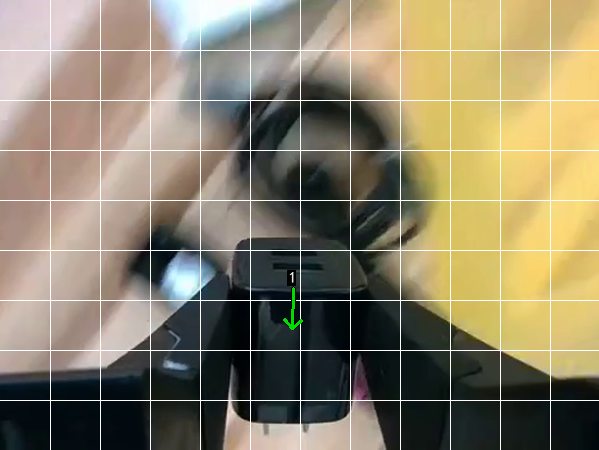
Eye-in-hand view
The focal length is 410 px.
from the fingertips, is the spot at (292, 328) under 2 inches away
yes
